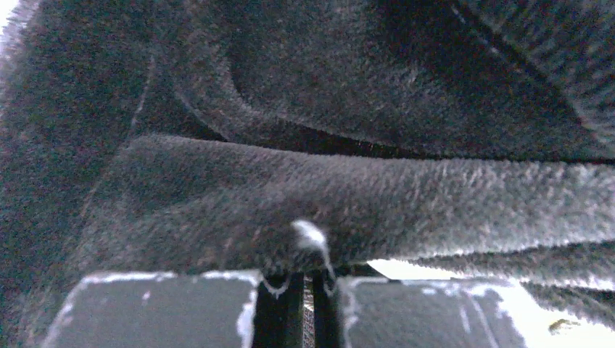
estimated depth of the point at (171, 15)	10.3 cm.
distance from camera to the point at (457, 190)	7.3 cm.
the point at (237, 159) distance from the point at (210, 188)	1.2 cm.
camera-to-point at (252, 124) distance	10.8 cm.
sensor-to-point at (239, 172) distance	9.2 cm.
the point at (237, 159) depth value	9.4 cm.
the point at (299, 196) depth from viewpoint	8.0 cm.
